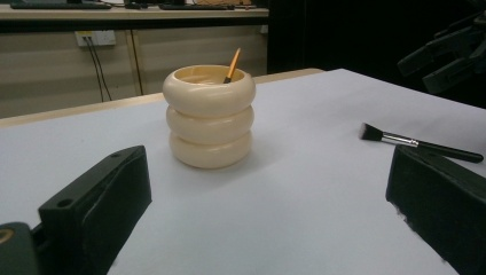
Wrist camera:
Of the cream ribbed holder and the black-handled brush at pixel <370, 133>, which one is farther from the camera?
The black-handled brush
What gripper opening do I need for the cream ribbed holder? I need it in cm.
9.7 cm
